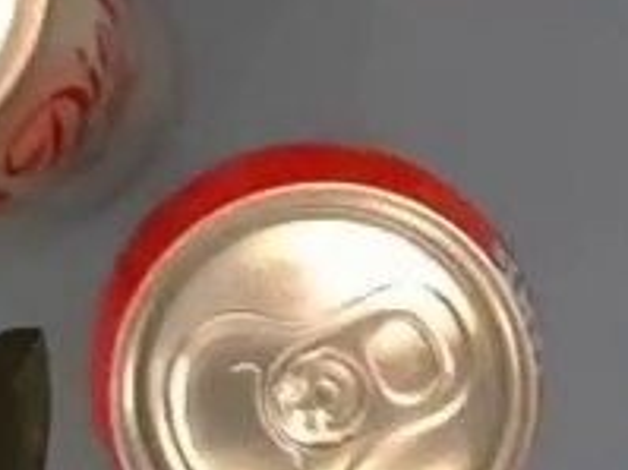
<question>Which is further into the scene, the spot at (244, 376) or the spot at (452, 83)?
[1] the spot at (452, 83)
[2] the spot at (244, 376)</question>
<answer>[1]</answer>
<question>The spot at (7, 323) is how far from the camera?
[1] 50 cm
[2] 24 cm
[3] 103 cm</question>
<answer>[2]</answer>
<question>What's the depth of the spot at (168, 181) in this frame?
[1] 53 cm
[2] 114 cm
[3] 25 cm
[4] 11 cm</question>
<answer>[3]</answer>
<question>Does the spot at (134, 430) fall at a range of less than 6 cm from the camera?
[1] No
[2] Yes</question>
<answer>[1]</answer>
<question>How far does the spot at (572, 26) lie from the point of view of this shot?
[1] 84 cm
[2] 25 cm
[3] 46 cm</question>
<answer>[2]</answer>
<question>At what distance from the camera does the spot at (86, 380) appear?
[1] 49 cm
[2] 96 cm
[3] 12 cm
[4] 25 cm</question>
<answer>[4]</answer>
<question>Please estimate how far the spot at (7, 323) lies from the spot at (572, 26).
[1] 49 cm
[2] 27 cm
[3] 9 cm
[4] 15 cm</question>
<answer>[4]</answer>
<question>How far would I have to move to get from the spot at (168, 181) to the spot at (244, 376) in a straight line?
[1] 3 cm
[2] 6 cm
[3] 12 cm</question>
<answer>[3]</answer>
